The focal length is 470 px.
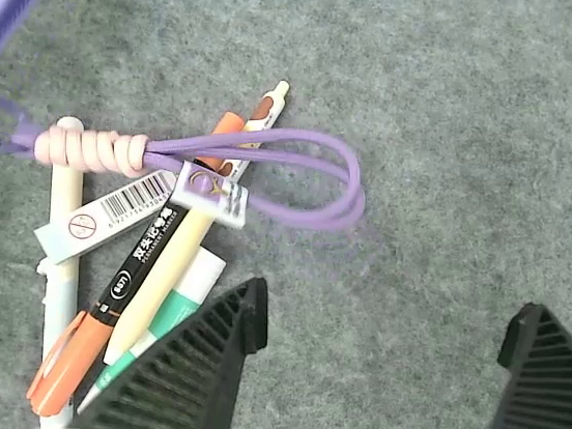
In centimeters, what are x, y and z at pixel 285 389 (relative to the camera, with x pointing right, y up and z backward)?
(0.0, -7.9, -21.1)

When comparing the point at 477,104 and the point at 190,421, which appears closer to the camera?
the point at 190,421

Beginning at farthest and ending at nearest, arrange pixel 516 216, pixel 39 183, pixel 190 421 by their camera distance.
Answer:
pixel 516 216, pixel 39 183, pixel 190 421

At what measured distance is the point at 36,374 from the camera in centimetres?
20.2

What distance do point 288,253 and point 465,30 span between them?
0.504ft

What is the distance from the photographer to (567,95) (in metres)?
0.249

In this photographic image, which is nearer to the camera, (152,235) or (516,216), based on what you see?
(152,235)

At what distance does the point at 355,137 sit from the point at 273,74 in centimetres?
5.2

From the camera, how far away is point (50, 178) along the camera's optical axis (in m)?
0.215

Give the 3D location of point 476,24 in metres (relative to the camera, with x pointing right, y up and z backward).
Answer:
(0.103, 0.103, -0.250)

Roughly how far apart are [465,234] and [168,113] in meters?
0.157

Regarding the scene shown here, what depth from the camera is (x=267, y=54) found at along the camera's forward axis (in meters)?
0.235

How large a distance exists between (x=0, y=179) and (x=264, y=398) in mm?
152

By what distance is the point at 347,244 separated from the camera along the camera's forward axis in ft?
0.734

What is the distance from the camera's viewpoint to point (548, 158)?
24.2cm

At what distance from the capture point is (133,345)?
18.2 centimetres

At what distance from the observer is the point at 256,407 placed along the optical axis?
0.209 meters

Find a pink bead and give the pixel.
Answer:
[89,149]

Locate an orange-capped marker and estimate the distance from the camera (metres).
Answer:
(78, 358), 0.184 metres
